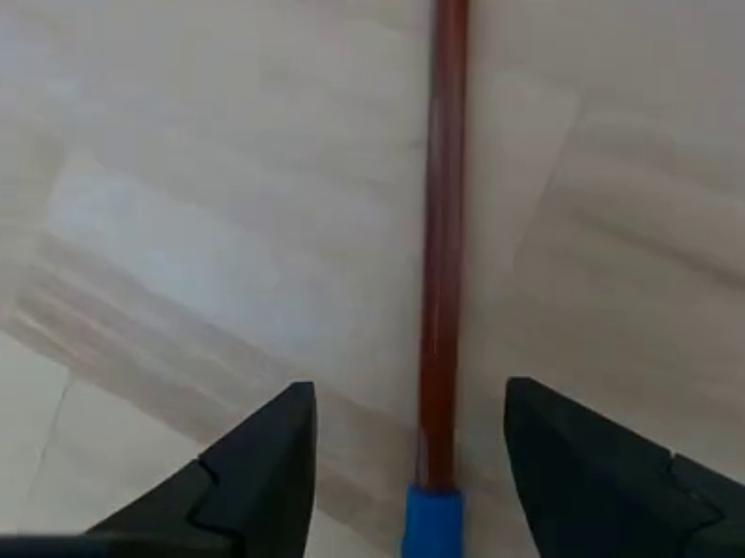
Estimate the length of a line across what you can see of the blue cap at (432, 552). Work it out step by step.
Physical size ≈ 1.2 cm
Edges: (401, 551), (460, 554)
Size in the image = √((460 - 401)² + (554 - 551)²) = 59 px
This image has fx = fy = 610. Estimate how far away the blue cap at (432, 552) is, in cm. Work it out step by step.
Depth = focal length · physical size / size in the image = 610 · 1.2 / 59 = 12.4 cm
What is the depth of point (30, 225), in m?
0.163
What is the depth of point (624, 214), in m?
0.118
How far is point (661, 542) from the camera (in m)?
0.062
